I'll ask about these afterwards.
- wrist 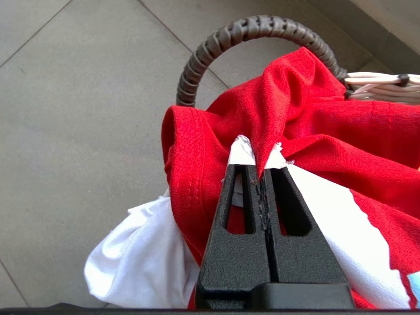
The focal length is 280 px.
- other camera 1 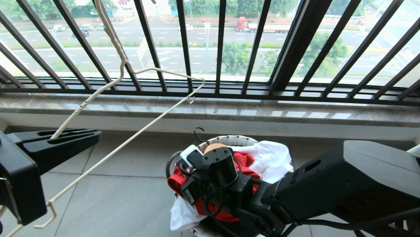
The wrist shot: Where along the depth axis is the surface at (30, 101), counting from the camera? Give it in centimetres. 66.9 cm
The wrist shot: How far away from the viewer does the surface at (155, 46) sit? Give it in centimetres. 63.9 cm
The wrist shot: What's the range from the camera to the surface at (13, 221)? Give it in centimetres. 62.2 cm
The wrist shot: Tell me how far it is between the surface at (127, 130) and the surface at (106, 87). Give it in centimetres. 11.8 cm
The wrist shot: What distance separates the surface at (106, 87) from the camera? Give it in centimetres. 64.6 cm
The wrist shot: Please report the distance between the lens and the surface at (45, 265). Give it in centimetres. 58.9 cm
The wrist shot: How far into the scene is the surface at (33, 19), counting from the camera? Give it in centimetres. 70.6 cm
